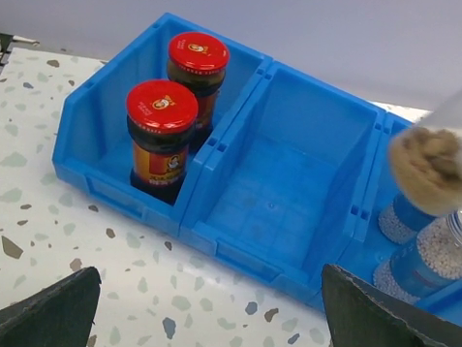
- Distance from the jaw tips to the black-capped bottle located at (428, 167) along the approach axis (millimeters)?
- 100 mm
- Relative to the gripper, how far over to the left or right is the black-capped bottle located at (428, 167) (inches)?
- Right by 5.3 in
